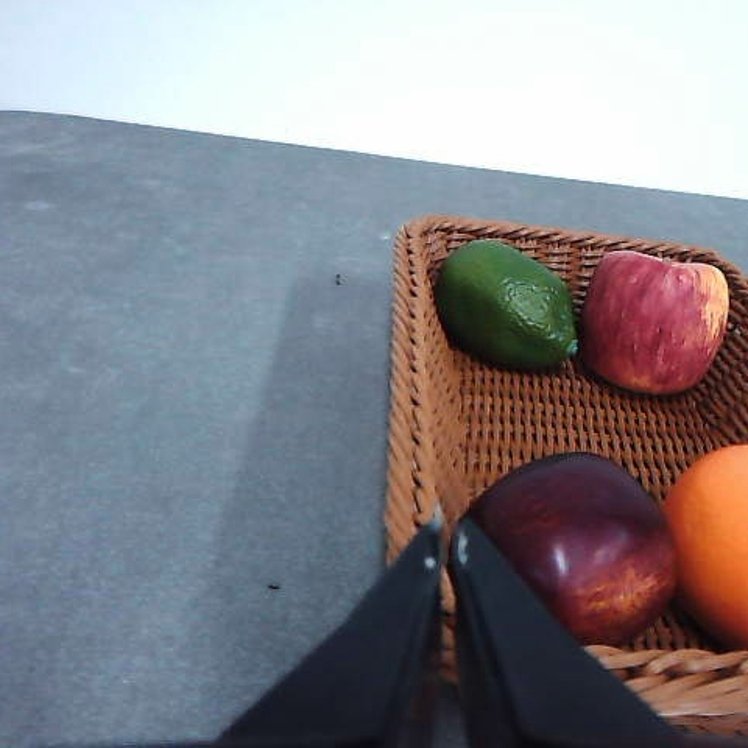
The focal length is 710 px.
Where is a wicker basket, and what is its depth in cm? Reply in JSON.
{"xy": [468, 419], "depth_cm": 33.7}
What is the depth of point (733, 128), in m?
0.708
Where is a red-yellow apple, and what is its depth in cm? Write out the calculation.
Pixel: (655, 312)
Edge pixels: (582, 312), (721, 336)
Apparent size = sqrt((721 - 582)^2 + (336 - 312)^2) = 141 px
True size ≈ 6.8 cm
Distance = focal length * true size / apparent size = 710 * 6.8 / 141 = 34.2 cm
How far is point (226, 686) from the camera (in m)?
0.220
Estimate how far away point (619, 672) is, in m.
0.169
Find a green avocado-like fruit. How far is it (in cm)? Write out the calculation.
Pixel: (505, 307)
Edge pixels: (442, 271), (575, 349)
Apparent size = sqrt((575 - 442)^2 + (349 - 271)^2) = 154 px
True size ≈ 8.0 cm
Distance = focal length * true size / apparent size = 710 * 8.0 / 154 = 36.9 cm
